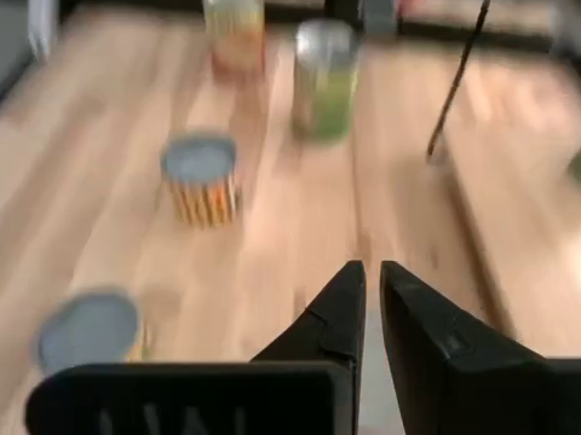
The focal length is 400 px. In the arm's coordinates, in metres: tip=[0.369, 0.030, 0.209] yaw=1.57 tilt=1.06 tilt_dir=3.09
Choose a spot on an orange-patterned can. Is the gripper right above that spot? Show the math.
Orange-patterned can: at (230, 61)
Spot straight below the gripper: below the picture
Offset right in the picture ≈ -0.126 m
Offset up in the picture ≈ 0.381 m
Picture right, in the arm's axes = (cos(yaw), sin(yaw)) = (cos(1.57), sin(1.57)) = (0.001, 1.000)
Picture up, in the arm's axes = (-sin(yaw), cos(yaw)) = (-1.000, 0.001)
Move = offset right · picture right + offset up · picture up = -0.126 · (0.001, 1.000) + 0.381 · (-1.000, 0.001) = (-0.381, -0.126) m
New position = tip + move = (0.369, 0.030) + (-0.381, -0.126) = (-0.012, -0.096) m
Distance to move = √((-0.381)² + (-0.126)²) = 0.401 m
Lined up (within 0.02 m)? 0.401 ≥ 0.02, so no
